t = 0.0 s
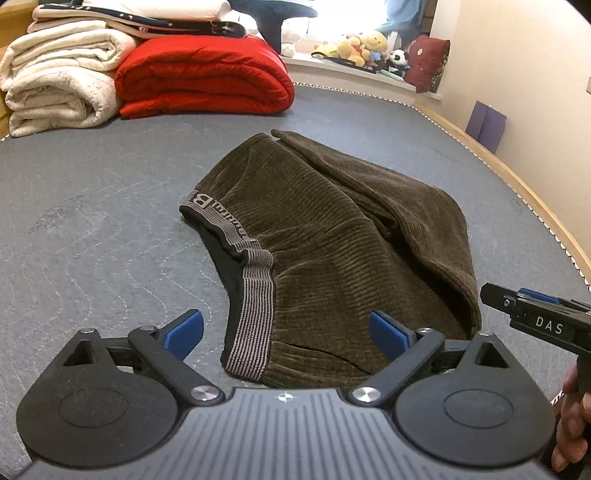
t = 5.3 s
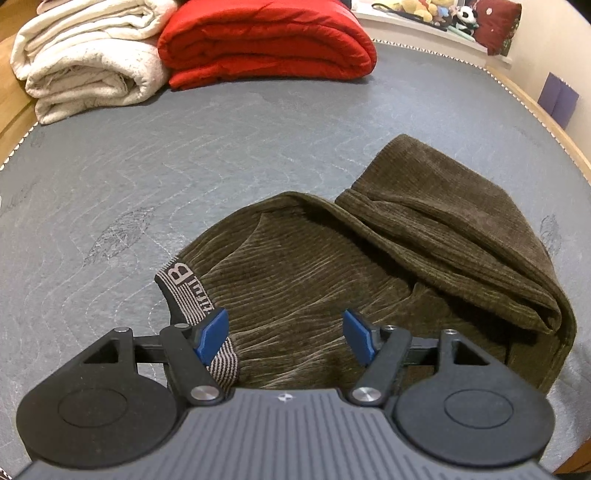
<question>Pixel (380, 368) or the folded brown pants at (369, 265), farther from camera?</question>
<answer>The folded brown pants at (369, 265) lies farther out.</answer>
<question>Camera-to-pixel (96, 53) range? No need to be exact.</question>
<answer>Around 42 centimeters.</answer>
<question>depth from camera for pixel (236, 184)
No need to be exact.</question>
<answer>39 centimeters, roughly.</answer>
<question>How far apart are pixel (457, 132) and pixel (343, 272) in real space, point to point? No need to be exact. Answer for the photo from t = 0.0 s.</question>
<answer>I'd say 114 centimeters.</answer>
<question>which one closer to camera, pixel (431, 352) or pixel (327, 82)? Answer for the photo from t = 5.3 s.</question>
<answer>pixel (431, 352)</answer>
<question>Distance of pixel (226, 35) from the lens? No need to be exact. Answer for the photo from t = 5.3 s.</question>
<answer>47 centimeters from the camera.</answer>
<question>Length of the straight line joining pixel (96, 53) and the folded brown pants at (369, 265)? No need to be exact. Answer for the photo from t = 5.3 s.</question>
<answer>Roughly 76 centimeters in a straight line.</answer>
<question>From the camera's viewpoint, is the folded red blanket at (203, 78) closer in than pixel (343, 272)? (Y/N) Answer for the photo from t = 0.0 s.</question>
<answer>N</answer>
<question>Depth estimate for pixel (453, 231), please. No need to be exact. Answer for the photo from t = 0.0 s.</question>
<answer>43 centimeters from the camera.</answer>
